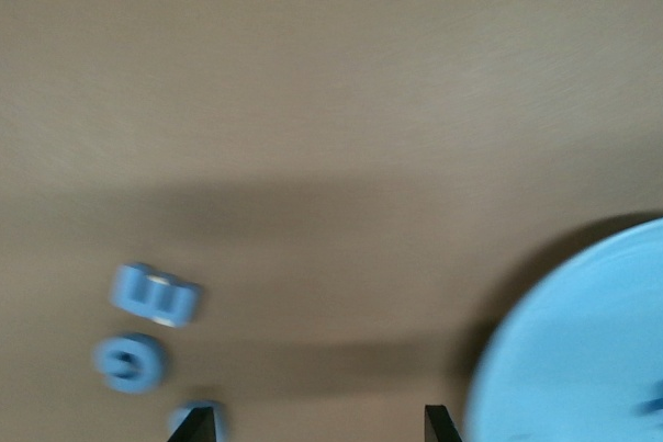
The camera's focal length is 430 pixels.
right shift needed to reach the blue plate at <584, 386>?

Yep

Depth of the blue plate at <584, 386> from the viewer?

Around 216 mm

